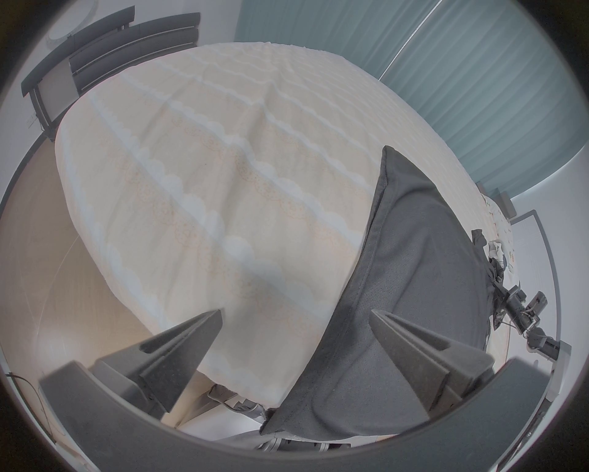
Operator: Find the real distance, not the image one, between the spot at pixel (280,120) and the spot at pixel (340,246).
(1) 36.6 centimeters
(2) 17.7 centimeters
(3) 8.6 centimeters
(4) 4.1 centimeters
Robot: (2)
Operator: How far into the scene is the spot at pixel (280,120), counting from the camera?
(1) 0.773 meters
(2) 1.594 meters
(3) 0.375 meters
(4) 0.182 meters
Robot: (4)
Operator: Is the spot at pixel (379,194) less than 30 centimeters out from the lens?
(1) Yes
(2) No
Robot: (1)
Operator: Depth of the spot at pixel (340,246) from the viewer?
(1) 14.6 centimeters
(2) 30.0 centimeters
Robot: (1)
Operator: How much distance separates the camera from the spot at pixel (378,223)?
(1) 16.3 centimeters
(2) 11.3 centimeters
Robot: (1)
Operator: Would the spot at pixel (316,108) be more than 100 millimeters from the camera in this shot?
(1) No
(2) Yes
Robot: (2)
